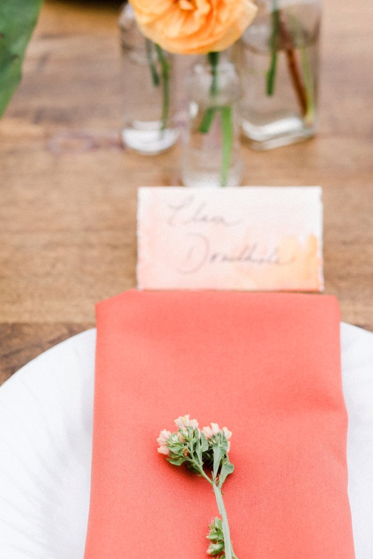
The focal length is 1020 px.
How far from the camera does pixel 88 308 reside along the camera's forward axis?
86 centimetres

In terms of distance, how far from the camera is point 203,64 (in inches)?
35.6

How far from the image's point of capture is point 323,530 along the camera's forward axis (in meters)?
0.63

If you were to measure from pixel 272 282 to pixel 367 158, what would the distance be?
0.23 meters

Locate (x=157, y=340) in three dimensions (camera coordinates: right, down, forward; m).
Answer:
(-0.02, 0.04, 0.74)

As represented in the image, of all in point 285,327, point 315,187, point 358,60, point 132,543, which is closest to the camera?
point 132,543

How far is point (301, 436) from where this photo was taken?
68cm

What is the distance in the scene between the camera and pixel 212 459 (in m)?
0.67

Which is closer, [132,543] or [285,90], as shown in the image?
[132,543]

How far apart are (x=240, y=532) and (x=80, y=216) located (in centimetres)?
41

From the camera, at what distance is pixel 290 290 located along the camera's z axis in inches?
33.7

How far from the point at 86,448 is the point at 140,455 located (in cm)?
6

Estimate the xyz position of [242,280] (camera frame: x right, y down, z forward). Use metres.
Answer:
(0.05, 0.00, 0.85)

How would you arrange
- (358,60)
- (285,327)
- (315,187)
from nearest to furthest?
(285,327)
(315,187)
(358,60)

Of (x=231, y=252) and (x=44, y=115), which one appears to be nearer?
(x=231, y=252)

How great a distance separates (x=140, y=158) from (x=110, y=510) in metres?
0.46

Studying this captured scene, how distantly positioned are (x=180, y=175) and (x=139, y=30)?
0.52 ft

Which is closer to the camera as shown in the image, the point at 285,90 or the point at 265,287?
the point at 265,287

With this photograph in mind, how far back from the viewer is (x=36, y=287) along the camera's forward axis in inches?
34.7

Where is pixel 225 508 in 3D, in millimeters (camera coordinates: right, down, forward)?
(24, 140, 652)

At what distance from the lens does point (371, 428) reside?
724 millimetres

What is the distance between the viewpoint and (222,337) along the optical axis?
2.45ft

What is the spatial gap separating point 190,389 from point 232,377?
0.10 feet
